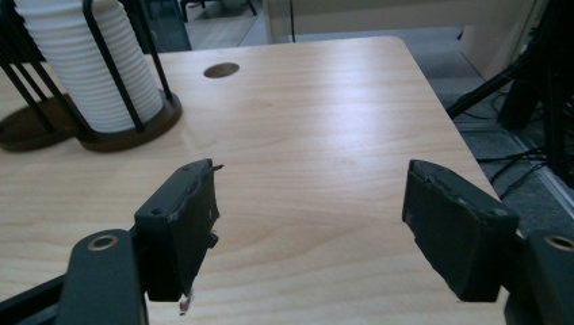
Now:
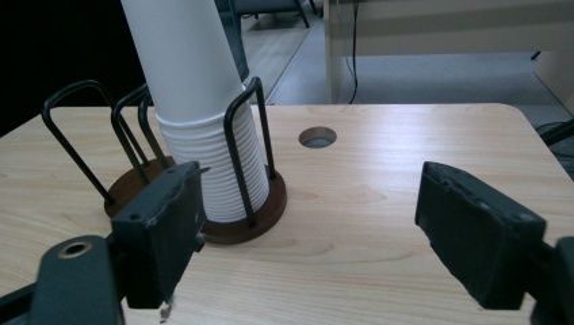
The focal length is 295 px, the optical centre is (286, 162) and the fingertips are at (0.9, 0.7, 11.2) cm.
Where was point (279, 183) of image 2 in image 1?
[175, 101]
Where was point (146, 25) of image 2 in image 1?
out of view
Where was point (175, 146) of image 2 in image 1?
[41, 41]
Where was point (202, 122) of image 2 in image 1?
[60, 10]
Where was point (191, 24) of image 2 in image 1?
out of view
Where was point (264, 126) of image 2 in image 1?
[152, 48]
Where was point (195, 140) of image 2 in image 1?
[57, 30]
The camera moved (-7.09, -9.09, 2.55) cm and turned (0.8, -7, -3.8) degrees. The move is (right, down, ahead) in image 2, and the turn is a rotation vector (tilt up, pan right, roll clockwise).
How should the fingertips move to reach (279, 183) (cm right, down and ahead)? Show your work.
Same point in image 1: (175, 101)
Lens distortion: small
Corrected for the turn = (175, 101) rotated by (-0.8, 7, 3.8) degrees = (219, 102)
Shift in y = 102 − 183 = -81 px
Pixels from centre = 102 − 162 = -60 px
Depth = (focal length × move down − pixels from centre × move ahead) ÷ shift = (295 × (-9.09) − (-60) × 2.55) ÷ (-81) = (-2681.55 − (-153)) ÷ (-81) = -2528.55 ÷ (-81) = 31.2 cm
Right of the camera = (x − centre x) × depth ÷ focal length = (279 − 286) × 31.2 ÷ 295 = -0.7 cm
Down from the camera = (y − centre y) × depth ÷ focal length = (183 − 162) × 31.2 ÷ 295 = 2.2 cm
Offset = (right, down, depth) − fingertips = (-0.7, 2.2, 31.2) − (0.9, 0.7, 11.2) = (-1.6, 1.5, 20.0) cm
Between the fingers? no
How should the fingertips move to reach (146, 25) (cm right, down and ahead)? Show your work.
Same point in image 1: out of view, so can't triangulate
Depth by eye ≈ 18.1 cm
Right of the camera = (x − centre x) × depth ÷ focal length = (146 − 286) × 18.1 ÷ 295 = -8.6 cm
Down from the camera = (y − centre y) × depth ÷ focal length = (25 − 162) × 18.1 ÷ 295 = -8.4 cm
Offset = (right, down, depth) − fingertips = (-8.6, -8.4, 18.1) − (0.9, 0.7, 11.2) = (-9.5, -9.1, 6.9) cm
Between the fingers? no
